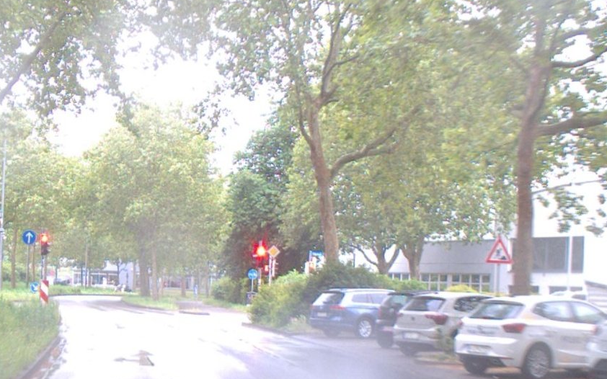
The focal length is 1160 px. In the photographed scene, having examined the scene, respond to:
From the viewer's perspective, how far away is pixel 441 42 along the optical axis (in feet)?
84.2

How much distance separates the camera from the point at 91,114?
1683 inches

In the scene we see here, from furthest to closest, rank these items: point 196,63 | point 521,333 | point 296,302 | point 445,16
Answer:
point 196,63, point 296,302, point 445,16, point 521,333

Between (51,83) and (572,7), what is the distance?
26.3m

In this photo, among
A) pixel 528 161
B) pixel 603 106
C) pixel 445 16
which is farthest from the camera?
pixel 603 106

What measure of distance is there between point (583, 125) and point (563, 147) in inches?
108

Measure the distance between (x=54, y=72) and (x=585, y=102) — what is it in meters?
17.4

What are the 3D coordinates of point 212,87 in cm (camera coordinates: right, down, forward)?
(-274, -292, 3511)

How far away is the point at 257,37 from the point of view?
3577 centimetres

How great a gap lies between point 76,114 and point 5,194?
38.0m

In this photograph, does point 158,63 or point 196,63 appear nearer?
point 158,63

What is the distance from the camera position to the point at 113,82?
121 ft

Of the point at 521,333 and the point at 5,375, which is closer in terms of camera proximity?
the point at 5,375

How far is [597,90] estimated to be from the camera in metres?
25.5

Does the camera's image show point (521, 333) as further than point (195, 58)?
No

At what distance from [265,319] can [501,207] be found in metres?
34.6

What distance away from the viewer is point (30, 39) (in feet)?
116

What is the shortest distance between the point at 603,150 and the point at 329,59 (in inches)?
521

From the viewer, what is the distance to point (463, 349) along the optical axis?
2158cm

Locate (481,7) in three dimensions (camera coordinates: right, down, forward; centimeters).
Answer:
(274, -268, 1859)

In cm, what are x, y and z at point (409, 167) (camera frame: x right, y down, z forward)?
(373, -72, 4159)

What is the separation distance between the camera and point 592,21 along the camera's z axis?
22.5m

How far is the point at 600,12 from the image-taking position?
22287 millimetres
